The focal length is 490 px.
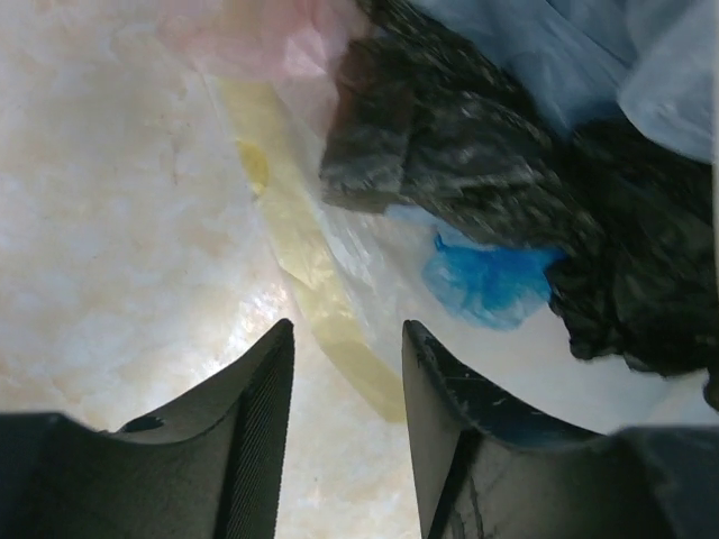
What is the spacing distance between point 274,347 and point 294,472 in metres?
0.224

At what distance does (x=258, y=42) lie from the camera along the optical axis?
0.586ft

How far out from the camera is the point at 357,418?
1.055 feet

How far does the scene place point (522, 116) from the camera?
22.6 centimetres

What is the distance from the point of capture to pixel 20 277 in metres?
0.211

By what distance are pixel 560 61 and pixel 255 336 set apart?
19.8 centimetres

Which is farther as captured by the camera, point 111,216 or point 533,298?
point 533,298

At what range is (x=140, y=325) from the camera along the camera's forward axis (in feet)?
0.789

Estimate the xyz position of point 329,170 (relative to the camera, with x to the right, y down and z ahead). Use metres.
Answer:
(-0.013, -0.042, 0.207)

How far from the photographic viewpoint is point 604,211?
209mm

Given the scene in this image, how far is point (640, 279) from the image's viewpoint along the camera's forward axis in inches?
8.14

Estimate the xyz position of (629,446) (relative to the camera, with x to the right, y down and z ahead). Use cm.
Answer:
(1.9, 1.3, 3.5)

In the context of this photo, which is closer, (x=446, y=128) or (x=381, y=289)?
(x=446, y=128)

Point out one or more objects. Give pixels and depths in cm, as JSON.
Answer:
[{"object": "trash bag", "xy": [493, 191], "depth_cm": 20.7}, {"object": "blue plastic scrap", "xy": [488, 281], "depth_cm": 29.0}]

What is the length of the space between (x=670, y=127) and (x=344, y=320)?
0.190 m

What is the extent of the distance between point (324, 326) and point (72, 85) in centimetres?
17.4

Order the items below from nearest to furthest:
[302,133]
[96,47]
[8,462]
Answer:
[8,462], [96,47], [302,133]

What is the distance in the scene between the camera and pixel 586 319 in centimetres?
25.2
